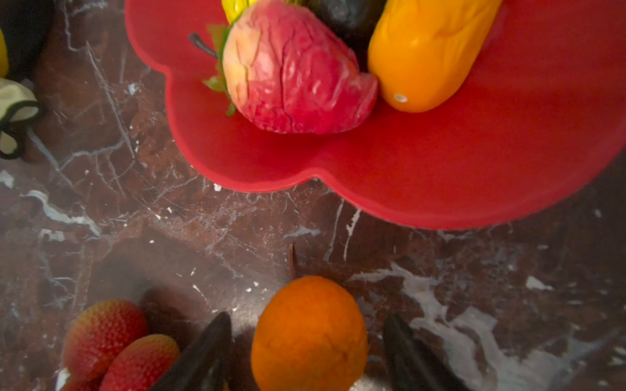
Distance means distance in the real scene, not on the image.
- the spot at (183, 195) / the spot at (349, 368) distance: 141 millimetres.
- the spot at (486, 74) vs the spot at (245, 316) nearer: The spot at (486, 74).
- depth reading for the spot at (183, 195): 157 millimetres.
- 3D dist the spot at (400, 127) to the spot at (227, 121): 83 millimetres.
- distance from the spot at (486, 74) to the spot at (186, 54): 146 millimetres.
- depth at the spot at (227, 121): 108 millimetres.
- front-most of the spot at (400, 127), the spot at (349, 368): The spot at (349, 368).
- camera-to-spot at (186, 54) distance: 118 millimetres.
